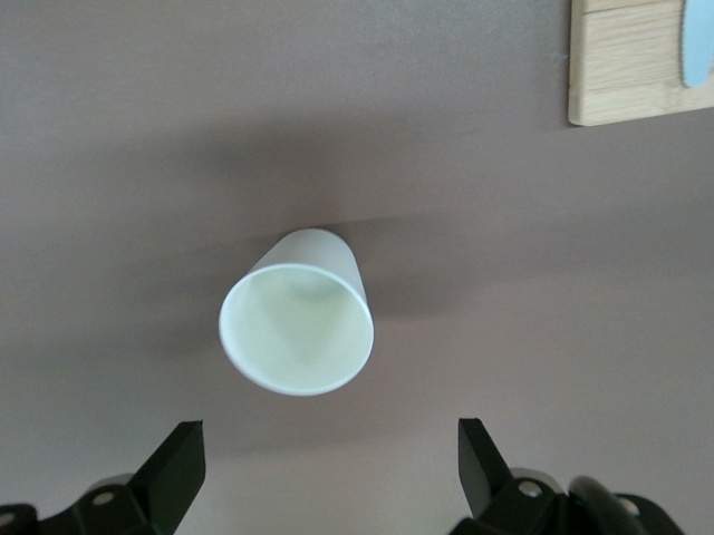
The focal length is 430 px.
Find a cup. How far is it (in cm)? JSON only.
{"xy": [306, 342], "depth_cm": 25.2}
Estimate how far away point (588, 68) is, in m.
0.22
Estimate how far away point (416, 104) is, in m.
0.24
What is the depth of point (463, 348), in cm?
30.8
